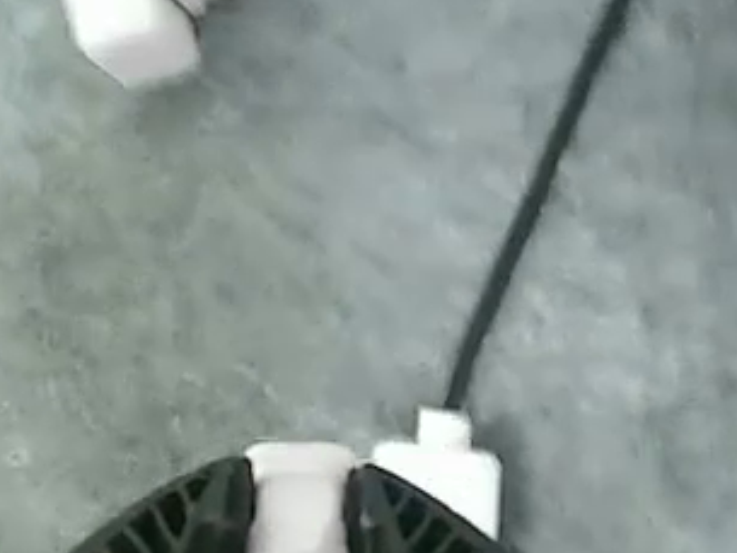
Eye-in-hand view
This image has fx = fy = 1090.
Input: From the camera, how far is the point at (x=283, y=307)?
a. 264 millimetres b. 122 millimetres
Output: a. 264 millimetres
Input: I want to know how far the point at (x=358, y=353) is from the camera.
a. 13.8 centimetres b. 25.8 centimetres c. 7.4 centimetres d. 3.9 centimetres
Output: b. 25.8 centimetres
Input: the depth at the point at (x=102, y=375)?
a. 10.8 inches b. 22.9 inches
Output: a. 10.8 inches
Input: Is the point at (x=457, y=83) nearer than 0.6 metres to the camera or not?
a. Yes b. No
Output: a. Yes
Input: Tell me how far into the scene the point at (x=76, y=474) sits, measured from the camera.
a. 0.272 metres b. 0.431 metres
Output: a. 0.272 metres
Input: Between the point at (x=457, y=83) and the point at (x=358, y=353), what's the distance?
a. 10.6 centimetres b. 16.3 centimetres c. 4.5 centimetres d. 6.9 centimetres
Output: d. 6.9 centimetres
